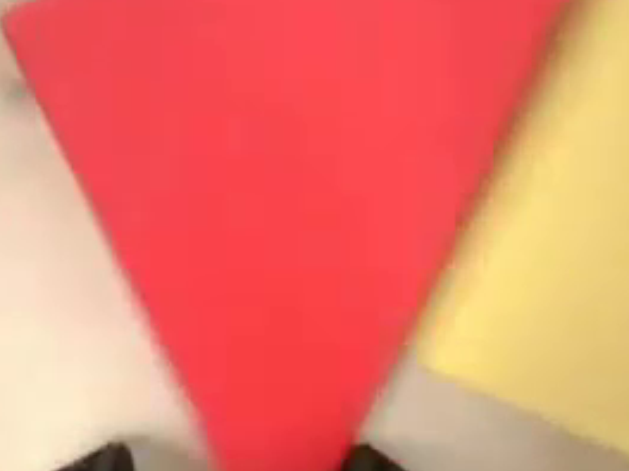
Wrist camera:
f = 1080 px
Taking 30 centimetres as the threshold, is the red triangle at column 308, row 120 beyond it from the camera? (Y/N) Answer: N
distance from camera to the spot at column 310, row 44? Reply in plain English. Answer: The camera sees the spot at column 310, row 44 at a depth of 11.3 centimetres.
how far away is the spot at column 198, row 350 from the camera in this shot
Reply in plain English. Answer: The spot at column 198, row 350 has a depth from the camera of 12.1 centimetres.
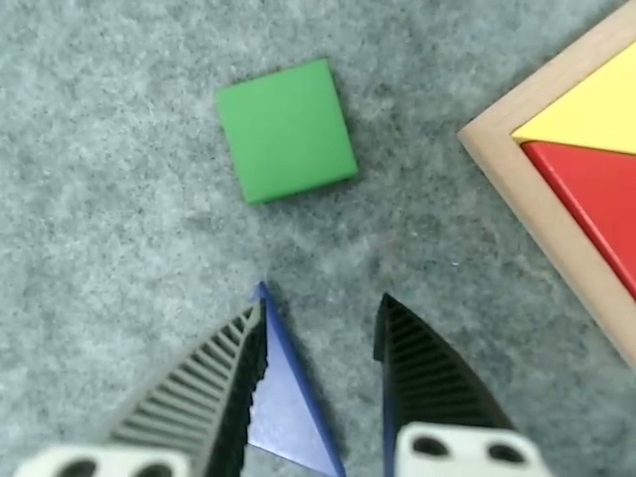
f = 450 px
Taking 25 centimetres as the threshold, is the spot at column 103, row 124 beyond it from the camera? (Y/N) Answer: N
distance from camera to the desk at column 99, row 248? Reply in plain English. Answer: The camera sees the desk at column 99, row 248 at a depth of 16.1 centimetres.
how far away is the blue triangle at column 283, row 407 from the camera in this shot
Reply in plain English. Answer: The blue triangle at column 283, row 407 has a depth from the camera of 14.6 centimetres.
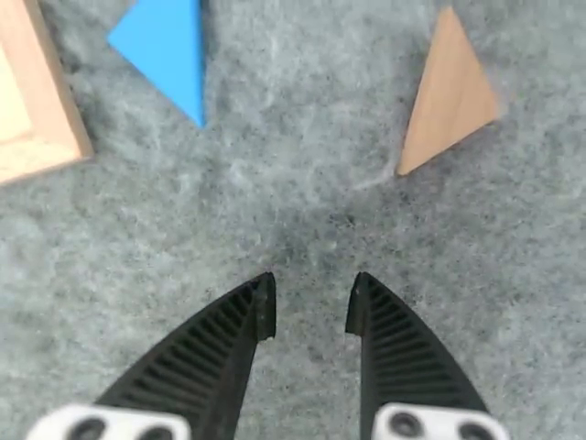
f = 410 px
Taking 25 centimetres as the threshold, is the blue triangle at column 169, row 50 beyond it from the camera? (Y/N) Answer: N
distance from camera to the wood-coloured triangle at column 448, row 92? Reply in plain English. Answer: The camera sees the wood-coloured triangle at column 448, row 92 at a depth of 12.1 centimetres.
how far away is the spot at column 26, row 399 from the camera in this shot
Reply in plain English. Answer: The spot at column 26, row 399 has a depth from the camera of 13.4 centimetres.
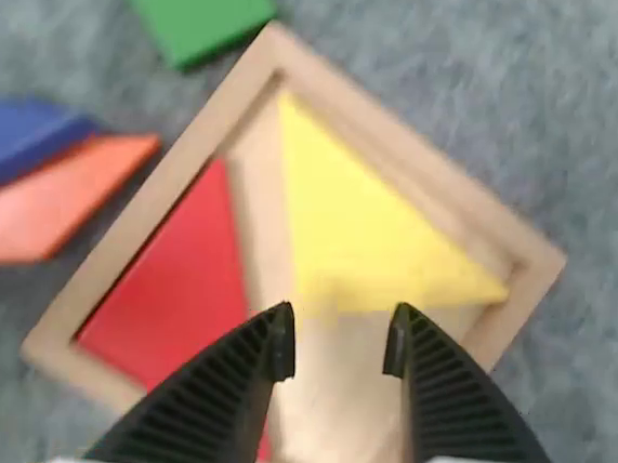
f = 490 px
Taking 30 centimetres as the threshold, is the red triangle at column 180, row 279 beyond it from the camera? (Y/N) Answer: N
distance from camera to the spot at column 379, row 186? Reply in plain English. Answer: The camera sees the spot at column 379, row 186 at a depth of 16.5 centimetres.
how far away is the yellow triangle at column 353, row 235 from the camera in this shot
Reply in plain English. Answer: The yellow triangle at column 353, row 235 has a depth from the camera of 16.4 centimetres.
